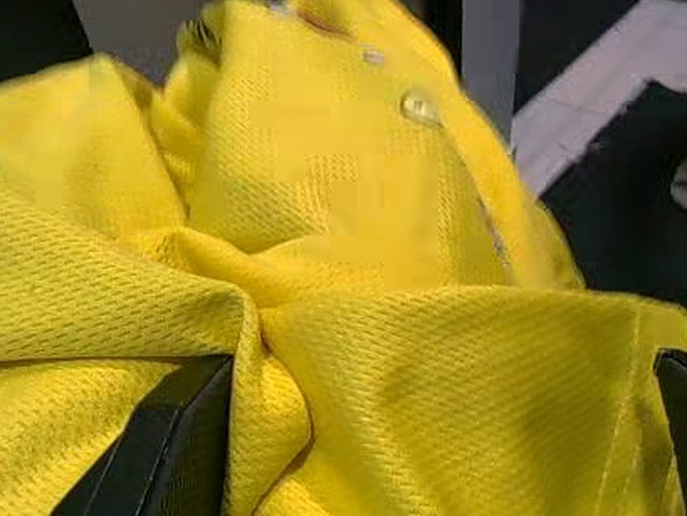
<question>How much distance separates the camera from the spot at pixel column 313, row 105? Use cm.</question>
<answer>16 centimetres</answer>
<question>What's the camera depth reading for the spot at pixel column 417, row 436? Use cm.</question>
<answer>10 centimetres</answer>
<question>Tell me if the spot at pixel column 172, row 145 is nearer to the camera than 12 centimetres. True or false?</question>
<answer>False</answer>
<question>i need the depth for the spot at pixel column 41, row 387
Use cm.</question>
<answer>10 centimetres</answer>
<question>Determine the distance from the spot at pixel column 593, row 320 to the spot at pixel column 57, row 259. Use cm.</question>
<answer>9 centimetres</answer>
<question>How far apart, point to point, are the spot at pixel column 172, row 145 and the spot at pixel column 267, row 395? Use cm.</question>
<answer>9 centimetres</answer>
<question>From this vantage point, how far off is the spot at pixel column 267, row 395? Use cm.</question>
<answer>10 centimetres</answer>
